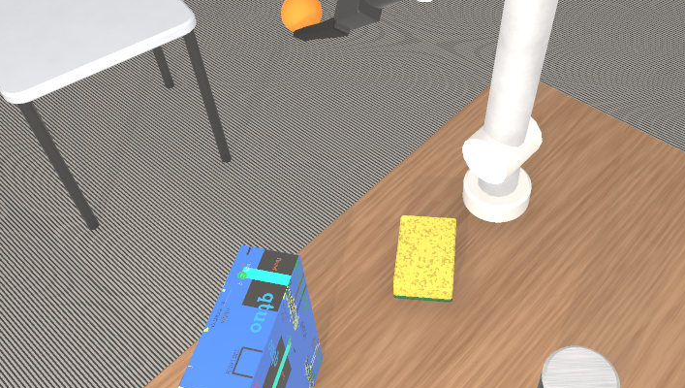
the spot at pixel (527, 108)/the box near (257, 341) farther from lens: spot at pixel (527, 108)
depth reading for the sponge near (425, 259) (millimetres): 886
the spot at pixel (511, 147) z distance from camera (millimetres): 858
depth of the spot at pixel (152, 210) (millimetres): 1846
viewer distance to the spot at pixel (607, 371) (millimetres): 686
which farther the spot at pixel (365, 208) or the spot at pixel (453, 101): spot at pixel (453, 101)
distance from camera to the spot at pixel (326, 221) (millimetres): 1776
